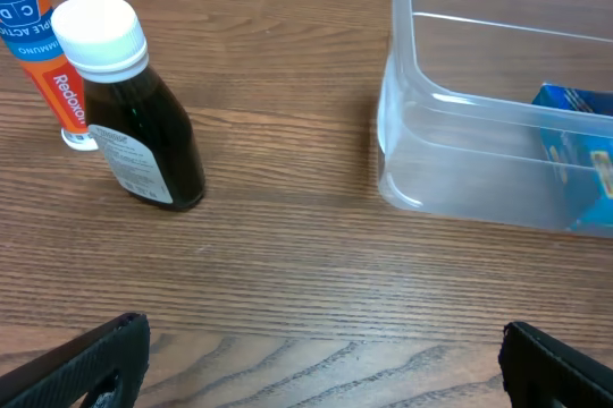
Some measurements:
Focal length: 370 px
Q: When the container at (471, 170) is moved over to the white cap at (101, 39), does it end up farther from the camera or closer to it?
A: closer
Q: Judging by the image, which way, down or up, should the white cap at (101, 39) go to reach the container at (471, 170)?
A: down
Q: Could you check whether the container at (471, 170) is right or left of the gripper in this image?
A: right
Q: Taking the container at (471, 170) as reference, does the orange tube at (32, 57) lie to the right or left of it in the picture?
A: left
